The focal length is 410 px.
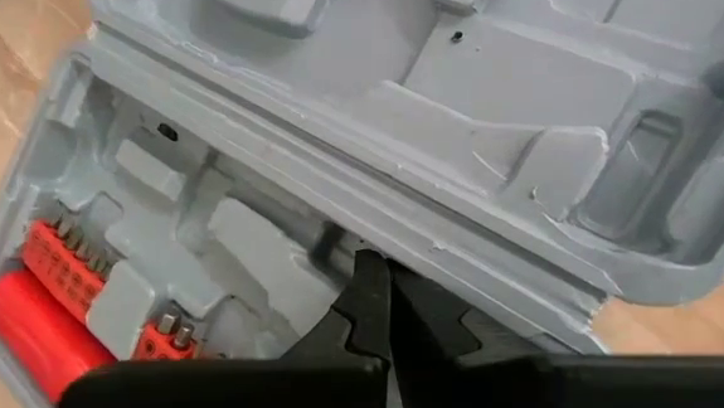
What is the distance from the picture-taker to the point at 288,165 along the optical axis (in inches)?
4.17

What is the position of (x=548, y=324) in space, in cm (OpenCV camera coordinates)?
(3.7, 2.4, 8.3)

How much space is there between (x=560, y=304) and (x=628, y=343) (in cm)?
3.3

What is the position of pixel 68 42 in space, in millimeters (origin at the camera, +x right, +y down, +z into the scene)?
(-135, -74, 184)

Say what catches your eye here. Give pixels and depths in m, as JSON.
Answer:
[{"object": "hinge ridge", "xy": [452, 248], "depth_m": 0.091}]

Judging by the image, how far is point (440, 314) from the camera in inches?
2.85

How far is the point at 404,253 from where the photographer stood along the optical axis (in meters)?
0.093

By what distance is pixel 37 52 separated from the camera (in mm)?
191

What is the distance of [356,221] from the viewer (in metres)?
0.098

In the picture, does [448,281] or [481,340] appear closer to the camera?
[481,340]

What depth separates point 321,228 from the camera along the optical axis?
0.111 m

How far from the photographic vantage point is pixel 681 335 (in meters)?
0.098

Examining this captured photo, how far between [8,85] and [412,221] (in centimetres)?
22.1

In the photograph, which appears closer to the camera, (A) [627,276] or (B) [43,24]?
(A) [627,276]

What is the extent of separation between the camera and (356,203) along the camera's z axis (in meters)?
0.098

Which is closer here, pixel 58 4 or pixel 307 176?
pixel 307 176

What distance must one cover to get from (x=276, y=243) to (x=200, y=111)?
0.144ft

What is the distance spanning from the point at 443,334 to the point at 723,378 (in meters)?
0.035
